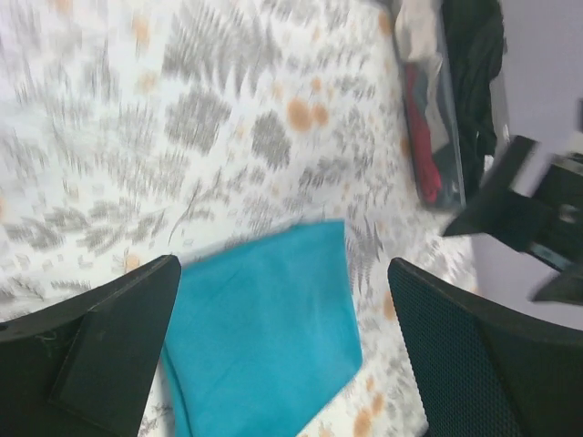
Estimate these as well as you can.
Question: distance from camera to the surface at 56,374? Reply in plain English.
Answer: About 0.072 m.

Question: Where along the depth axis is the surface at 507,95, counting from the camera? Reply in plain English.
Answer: Approximately 0.738 m.

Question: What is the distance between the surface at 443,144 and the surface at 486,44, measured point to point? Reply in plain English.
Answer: I get 0.207 m.

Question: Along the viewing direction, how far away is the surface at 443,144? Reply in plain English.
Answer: It's about 0.565 m away.

